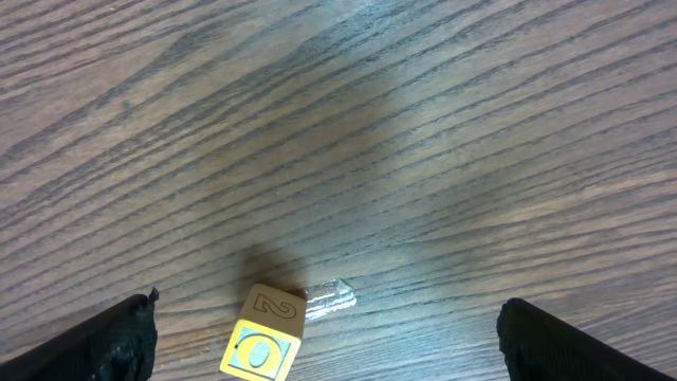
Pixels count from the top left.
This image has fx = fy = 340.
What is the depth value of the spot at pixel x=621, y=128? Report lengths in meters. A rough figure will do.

About 0.15 meters.

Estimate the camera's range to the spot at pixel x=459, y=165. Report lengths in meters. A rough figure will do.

The spot at pixel x=459, y=165 sits about 0.16 meters away.

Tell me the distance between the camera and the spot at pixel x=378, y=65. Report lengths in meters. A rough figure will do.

Close to 0.15 meters.

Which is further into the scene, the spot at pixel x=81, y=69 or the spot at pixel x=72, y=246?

The spot at pixel x=72, y=246 is deeper.

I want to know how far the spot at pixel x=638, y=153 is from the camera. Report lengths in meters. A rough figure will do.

Looks like 0.15 meters.

